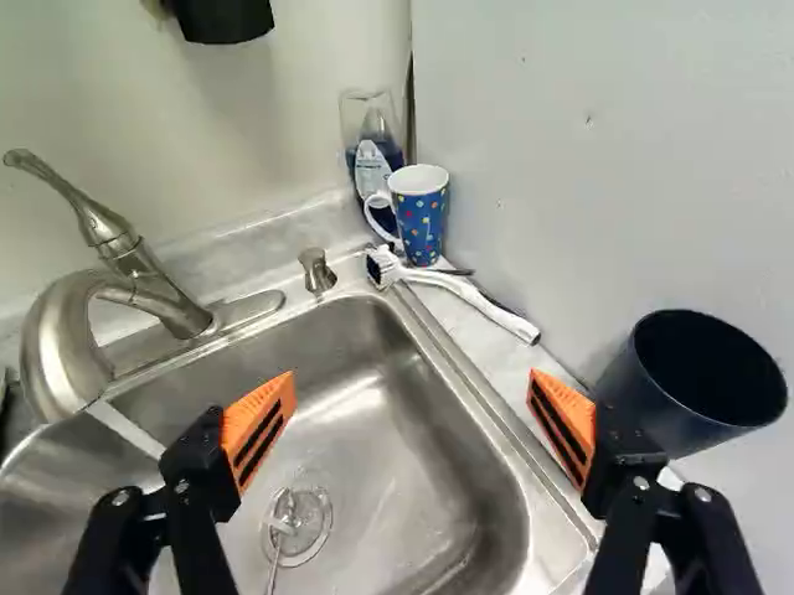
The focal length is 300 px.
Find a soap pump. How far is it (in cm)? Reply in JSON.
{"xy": [316, 270], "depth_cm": 47.3}
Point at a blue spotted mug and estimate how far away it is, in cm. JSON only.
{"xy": [422, 223], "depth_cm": 43.9}
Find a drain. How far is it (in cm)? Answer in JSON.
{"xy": [298, 527], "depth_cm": 46.1}
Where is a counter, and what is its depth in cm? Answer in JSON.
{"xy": [465, 329], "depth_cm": 42.3}
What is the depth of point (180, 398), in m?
0.438
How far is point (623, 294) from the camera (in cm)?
26.9
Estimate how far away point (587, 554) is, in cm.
25.6
